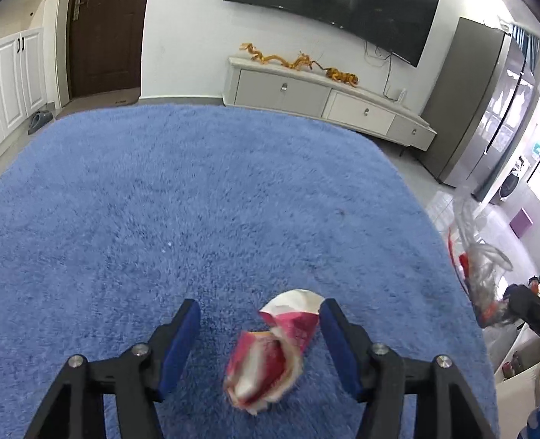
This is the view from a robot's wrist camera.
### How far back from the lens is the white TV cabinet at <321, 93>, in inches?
~52.2 in

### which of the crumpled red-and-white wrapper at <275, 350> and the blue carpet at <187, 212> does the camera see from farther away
the blue carpet

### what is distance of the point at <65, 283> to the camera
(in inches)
~4.3 in

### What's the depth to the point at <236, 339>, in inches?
~4.6 in

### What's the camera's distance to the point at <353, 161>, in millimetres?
~304 mm

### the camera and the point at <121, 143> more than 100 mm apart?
yes

